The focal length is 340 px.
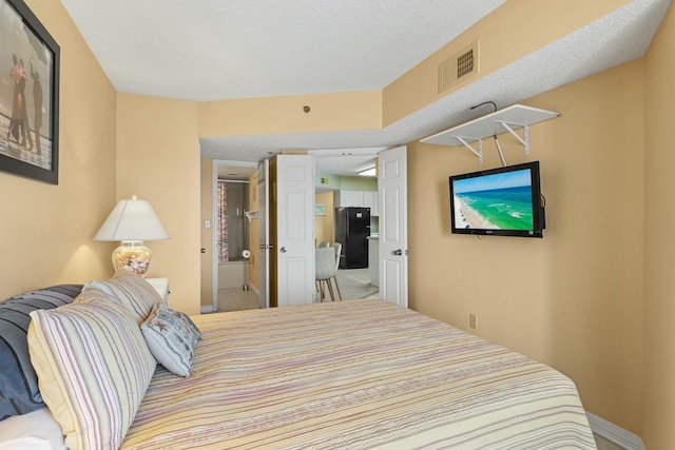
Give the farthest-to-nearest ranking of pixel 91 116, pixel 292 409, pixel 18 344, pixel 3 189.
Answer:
pixel 91 116, pixel 3 189, pixel 292 409, pixel 18 344

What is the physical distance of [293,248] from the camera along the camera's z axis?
4.10m

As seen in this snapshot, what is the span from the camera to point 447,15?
211cm

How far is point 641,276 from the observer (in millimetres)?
1854

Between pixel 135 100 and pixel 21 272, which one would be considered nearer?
pixel 21 272

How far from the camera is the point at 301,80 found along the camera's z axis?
305 centimetres

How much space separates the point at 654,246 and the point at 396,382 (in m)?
1.45

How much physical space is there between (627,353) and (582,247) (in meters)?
0.63

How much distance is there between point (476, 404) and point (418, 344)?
537 mm

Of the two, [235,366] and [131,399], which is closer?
[131,399]

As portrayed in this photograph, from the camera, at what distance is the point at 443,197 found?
3.43 meters

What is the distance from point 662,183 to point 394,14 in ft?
5.45

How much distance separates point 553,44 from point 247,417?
2.18 m

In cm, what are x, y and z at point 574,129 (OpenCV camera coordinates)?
(153, -62, 221)

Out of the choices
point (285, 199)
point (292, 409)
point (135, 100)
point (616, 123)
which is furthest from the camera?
point (285, 199)

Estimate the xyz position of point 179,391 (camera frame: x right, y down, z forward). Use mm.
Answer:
(-555, 586, 1202)

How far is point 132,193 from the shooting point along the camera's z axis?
3203 millimetres

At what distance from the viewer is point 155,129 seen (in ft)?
10.7

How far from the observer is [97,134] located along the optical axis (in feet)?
8.41

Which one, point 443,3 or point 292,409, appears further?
point 443,3

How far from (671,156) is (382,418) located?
1.58 meters

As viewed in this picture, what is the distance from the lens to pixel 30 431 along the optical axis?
2.58ft

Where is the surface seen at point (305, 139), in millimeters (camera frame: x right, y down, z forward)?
(-347, -921, 3686)
